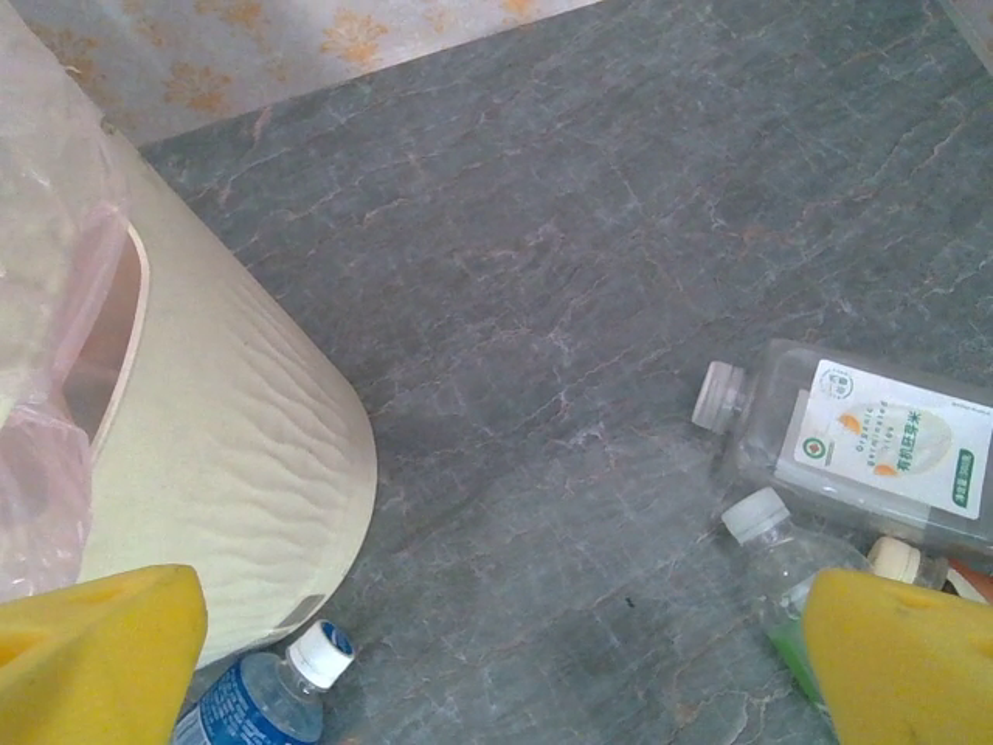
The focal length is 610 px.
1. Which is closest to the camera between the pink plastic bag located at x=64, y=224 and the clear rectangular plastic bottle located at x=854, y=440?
the pink plastic bag
